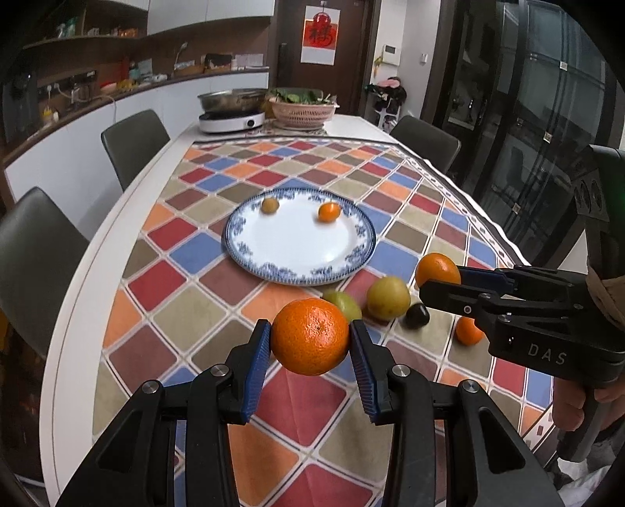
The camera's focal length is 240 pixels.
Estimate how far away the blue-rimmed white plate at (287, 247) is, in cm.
33.9
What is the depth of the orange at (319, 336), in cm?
11.1
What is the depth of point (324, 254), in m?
0.321
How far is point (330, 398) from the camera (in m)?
0.195
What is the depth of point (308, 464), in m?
0.150
